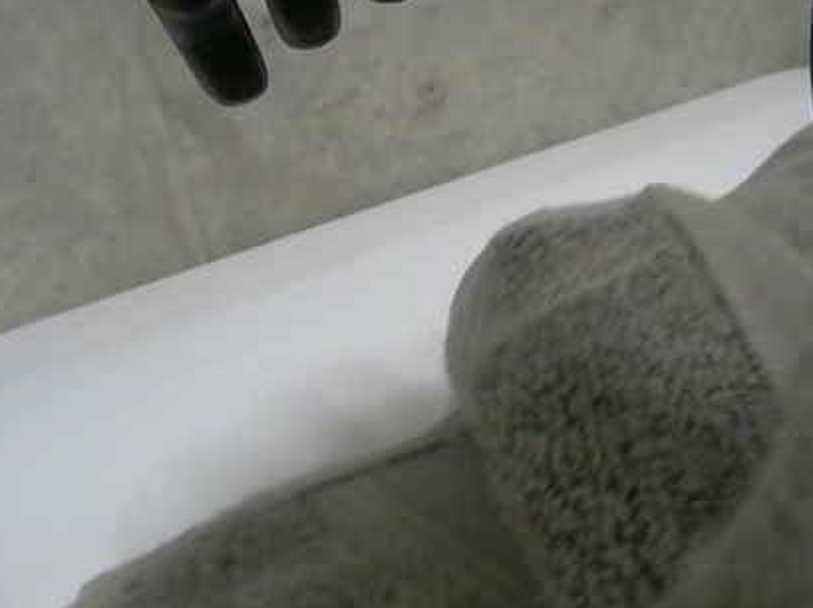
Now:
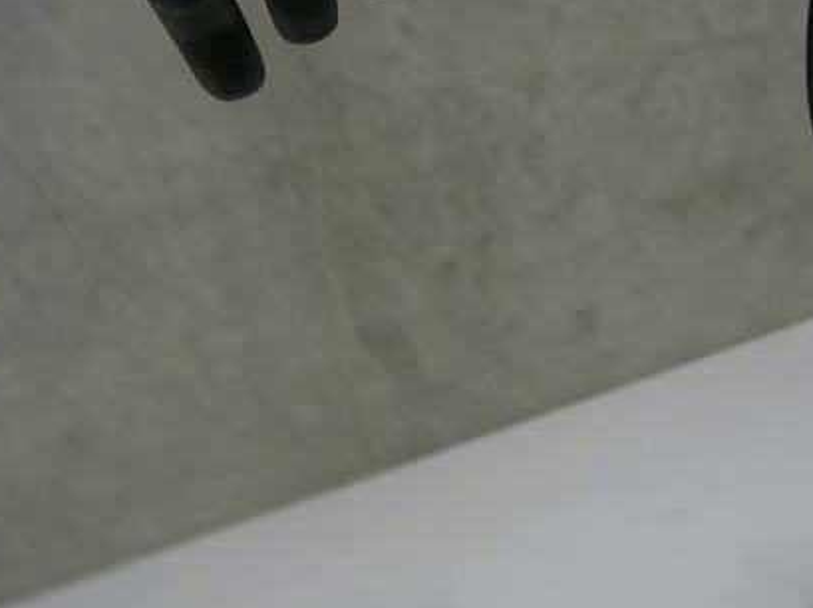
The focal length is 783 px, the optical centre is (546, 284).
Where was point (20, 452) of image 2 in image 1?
out of view
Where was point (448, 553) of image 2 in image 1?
[286, 296]
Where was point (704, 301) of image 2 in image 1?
[560, 81]
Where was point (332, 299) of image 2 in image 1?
[121, 52]
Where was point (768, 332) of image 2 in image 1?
[627, 120]
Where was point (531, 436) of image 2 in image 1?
[379, 215]
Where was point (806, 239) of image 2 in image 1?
[661, 21]
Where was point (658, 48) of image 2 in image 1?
out of view
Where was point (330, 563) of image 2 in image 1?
[141, 330]
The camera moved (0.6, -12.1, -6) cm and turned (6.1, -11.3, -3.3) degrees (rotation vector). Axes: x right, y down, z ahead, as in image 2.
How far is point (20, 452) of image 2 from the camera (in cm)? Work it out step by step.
In image 1: out of view, so can't triangulate
Estimated depth ≈ 55.4 cm
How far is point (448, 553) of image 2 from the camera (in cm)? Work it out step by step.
In image 1: (286, 296)
Lens distortion: small
Corrected for the turn = (286, 296) rotated by (-6.1, 11.3, 3.3) degrees = (445, 368)
Shift in y = 368 − 553 = -185 px
Pixels from centre = 368 − 284 = 84 px
Depth = (focal length × move down − pixels from centre × move ahead) / shift = (783 × (-12.1) − 84 × (-6)) / (-185) = (-9474.3 − (-504)) / (-185) = -8970.3 / (-185) = 48.5 cm
